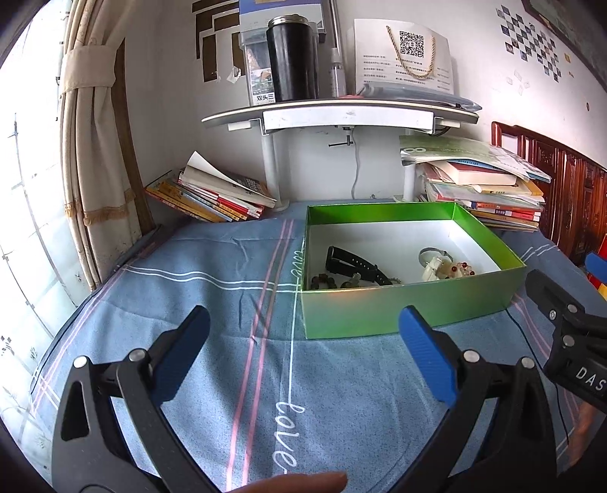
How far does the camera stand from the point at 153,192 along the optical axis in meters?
0.470

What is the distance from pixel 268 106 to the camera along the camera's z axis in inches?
11.23

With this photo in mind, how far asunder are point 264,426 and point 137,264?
1.342 ft

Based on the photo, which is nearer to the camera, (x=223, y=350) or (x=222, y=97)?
(x=223, y=350)

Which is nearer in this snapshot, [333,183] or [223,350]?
[223,350]

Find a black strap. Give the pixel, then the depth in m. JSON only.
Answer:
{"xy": [354, 264], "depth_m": 0.338}

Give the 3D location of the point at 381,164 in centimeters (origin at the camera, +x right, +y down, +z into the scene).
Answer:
(21.2, -20.6, 58.1)

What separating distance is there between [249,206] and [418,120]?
37.7cm

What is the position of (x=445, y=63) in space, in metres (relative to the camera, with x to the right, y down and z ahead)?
(0.322, -0.400, 0.336)

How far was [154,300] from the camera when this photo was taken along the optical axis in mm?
301

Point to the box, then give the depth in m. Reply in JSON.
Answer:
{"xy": [373, 311], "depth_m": 0.210}

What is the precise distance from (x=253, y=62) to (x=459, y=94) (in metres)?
0.553

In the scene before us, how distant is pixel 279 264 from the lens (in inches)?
14.38

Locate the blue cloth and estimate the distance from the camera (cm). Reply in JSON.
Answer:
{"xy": [212, 303], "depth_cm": 29.2}

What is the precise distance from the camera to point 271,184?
0.552 m

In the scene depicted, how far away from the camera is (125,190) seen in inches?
14.84

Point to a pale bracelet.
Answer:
[440,265]

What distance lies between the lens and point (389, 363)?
199 mm

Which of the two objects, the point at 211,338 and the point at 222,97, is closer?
the point at 211,338

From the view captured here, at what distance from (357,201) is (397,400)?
512 millimetres

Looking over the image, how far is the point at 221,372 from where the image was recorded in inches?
7.91
